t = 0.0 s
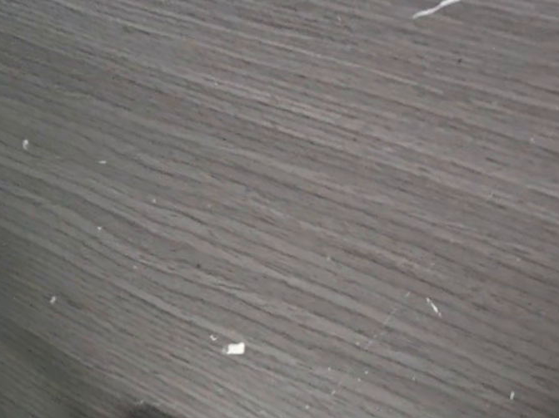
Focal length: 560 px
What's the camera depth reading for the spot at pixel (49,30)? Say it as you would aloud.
two hundred forty-six millimetres
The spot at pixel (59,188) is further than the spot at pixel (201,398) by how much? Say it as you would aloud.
forty-nine millimetres
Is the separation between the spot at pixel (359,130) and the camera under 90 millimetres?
no
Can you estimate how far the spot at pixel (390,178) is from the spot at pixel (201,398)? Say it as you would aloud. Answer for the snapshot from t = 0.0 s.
eighty-three millimetres
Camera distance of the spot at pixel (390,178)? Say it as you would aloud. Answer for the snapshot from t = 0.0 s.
one hundred sixty-two millimetres
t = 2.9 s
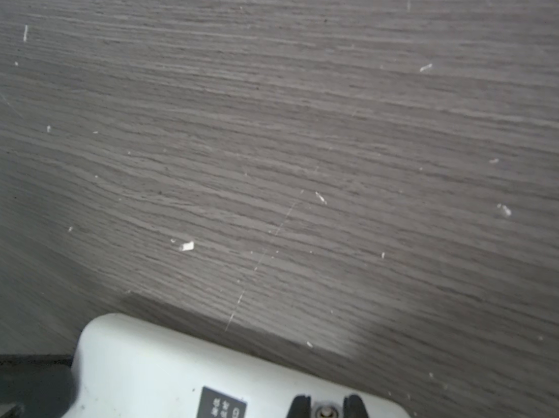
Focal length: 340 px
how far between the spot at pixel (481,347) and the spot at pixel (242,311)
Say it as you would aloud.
eighty-four millimetres
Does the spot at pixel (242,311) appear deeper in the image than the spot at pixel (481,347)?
yes
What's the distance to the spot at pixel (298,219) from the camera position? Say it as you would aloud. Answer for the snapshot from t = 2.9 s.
one hundred thirty millimetres
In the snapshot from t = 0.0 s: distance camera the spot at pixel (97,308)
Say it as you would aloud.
two hundred one millimetres
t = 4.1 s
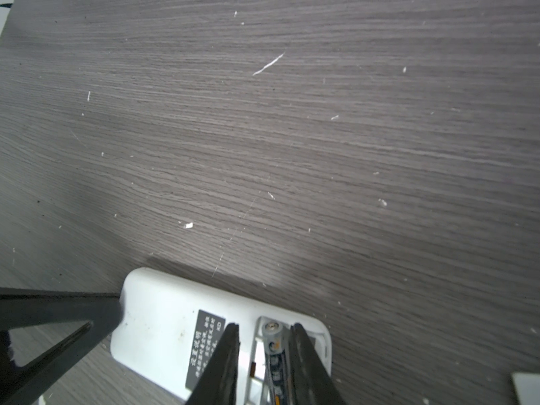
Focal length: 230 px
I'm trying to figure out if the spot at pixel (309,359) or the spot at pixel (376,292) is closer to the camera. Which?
the spot at pixel (309,359)
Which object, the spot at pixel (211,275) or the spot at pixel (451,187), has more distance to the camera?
the spot at pixel (211,275)
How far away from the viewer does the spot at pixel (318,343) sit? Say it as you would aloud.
one hundred seven millimetres
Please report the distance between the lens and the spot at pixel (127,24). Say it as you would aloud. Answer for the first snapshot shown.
two hundred twenty-eight millimetres
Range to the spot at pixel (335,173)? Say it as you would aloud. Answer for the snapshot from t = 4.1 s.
one hundred twenty-nine millimetres
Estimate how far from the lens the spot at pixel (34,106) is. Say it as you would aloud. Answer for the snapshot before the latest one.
two hundred sixteen millimetres
